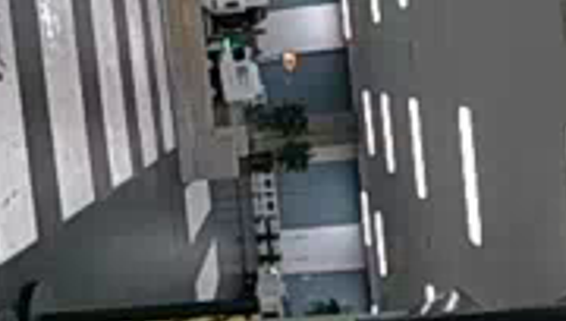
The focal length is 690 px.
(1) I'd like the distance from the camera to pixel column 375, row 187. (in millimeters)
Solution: Approximately 11360 mm.
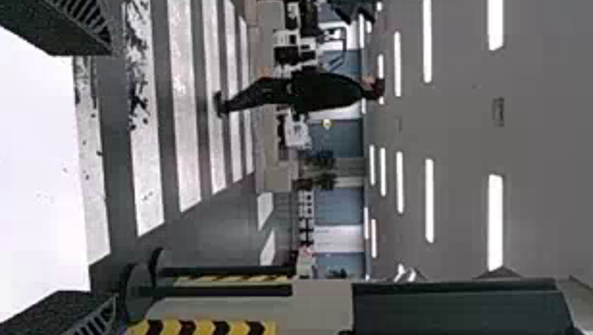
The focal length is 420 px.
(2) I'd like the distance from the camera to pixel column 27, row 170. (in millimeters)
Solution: Approximately 444 mm.
